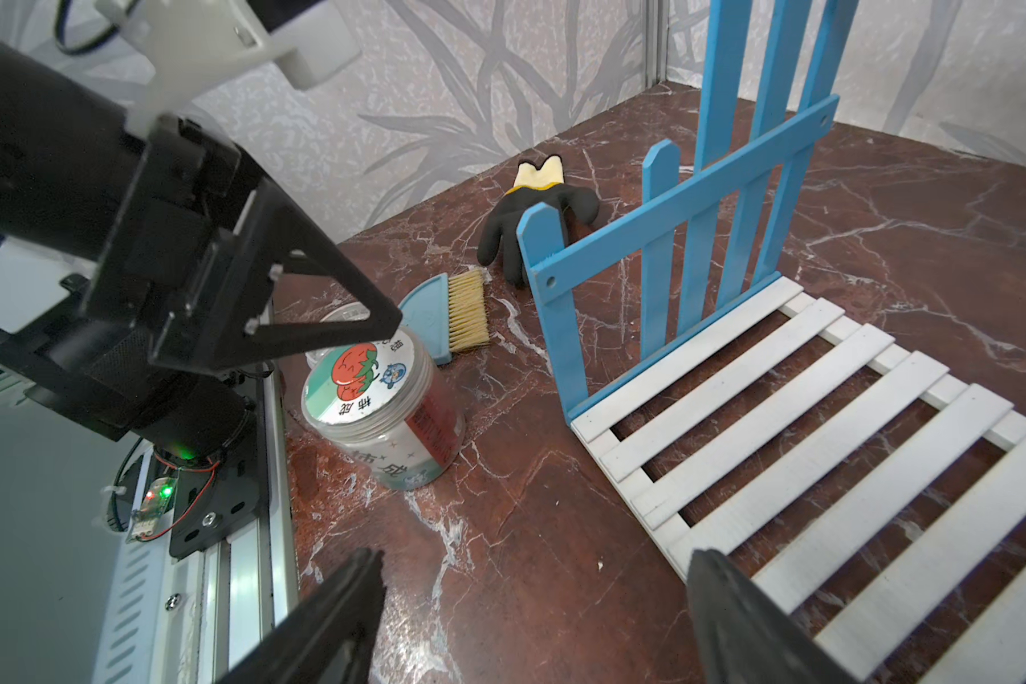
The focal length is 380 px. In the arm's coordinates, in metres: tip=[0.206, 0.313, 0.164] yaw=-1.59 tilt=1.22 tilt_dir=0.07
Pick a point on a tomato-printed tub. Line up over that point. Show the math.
Tomato-printed tub: at (378, 402)
Where the gripper would land: (599, 653)
Gap right in the image ~ -0.114 m
Gap up in the image ~ 0.106 m
Image right, in the arm's axes = (cos(yaw), sin(yaw)) = (cos(-1.59), sin(-1.59)) = (-0.019, -1.000)
Image up, in the arm's axes = (-sin(yaw), cos(yaw)) = (1.000, -0.019)
Move = gap right * image right + gap up * image up = -0.114 * (-0.019, -1.000) + 0.106 * (1.000, -0.019) = (0.108, 0.112) m
Target = tip + move = (0.206, 0.313) + (0.108, 0.112) = (0.314, 0.425) m
Distance to move = sqrt(0.108**2 + 0.112**2) = 0.156 m
Already lined up (within 0.02 m)? 0.156 >= 0.02, so no
